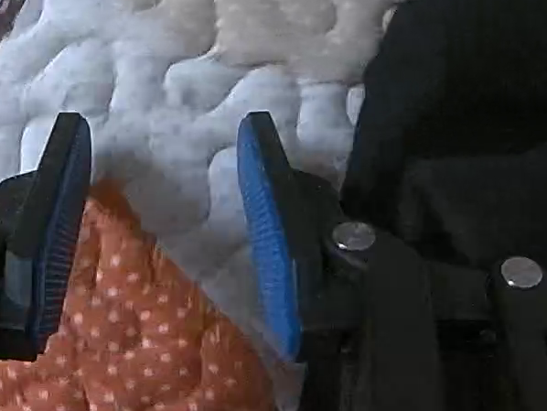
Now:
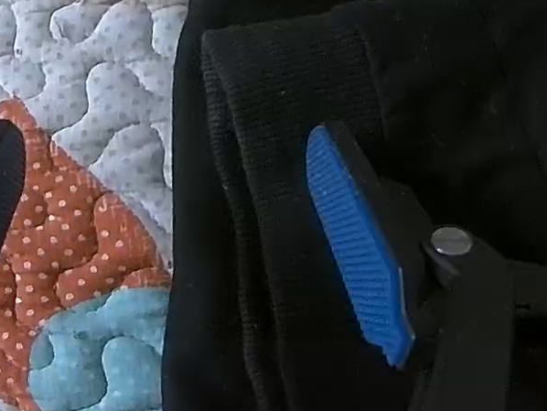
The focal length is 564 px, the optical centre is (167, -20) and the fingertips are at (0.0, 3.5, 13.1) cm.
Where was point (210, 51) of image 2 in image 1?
[432, 191]
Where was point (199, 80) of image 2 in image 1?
[390, 215]
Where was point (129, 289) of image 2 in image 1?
out of view
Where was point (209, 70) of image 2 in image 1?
[418, 213]
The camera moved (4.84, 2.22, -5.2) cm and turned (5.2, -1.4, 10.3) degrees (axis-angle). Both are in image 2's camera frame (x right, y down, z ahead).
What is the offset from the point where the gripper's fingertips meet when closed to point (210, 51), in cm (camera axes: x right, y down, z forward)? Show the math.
Same point in image 1: (432, 191)
Lens distortion: too large to triangulate
Estimated depth ≈ 13.8 cm
Right of the camera = (x − centre x) × depth ÷ focal length = (210 − 167) × 13.8 ÷ 564 = 1.1 cm
Down from the camera = (y − centre y) × depth ÷ focal length = (51 − (-20)) × 13.8 ÷ 564 = 1.7 cm
Offset = (right, down, depth) − fingertips = (1.1, 1.7, 13.8) − (0.0, 3.5, 13.1) = (1.1, -1.8, 0.7) cm
Between the fingers? maybe
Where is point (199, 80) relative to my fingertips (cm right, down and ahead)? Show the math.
Same point in image 1: (390, 215)
Lens distortion: too large to triangulate
Estimated depth ≈ 14.7 cm
Right of the camera = (x − centre x) × depth ÷ focal length = (199 − 167) × 14.7 ÷ 564 = 0.8 cm
Down from the camera = (y − centre y) × depth ÷ focal length = (80 − (-20)) × 14.7 ÷ 564 = 2.6 cm
Offset = (right, down, depth) − fingertips = (0.8, 2.6, 14.7) − (0.0, 3.5, 13.1) = (0.8, -0.9, 1.6) cm
Between the fingers? no
